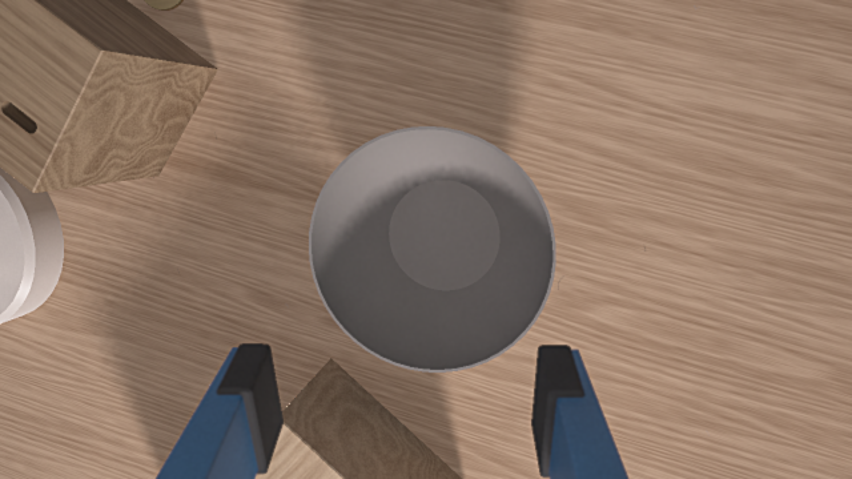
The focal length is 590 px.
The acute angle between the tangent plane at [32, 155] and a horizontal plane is 0°.
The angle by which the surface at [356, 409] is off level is 90°.
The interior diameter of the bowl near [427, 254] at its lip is 9 cm.
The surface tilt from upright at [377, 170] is 33°.
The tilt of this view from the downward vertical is 16°.
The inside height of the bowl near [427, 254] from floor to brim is 3 cm.
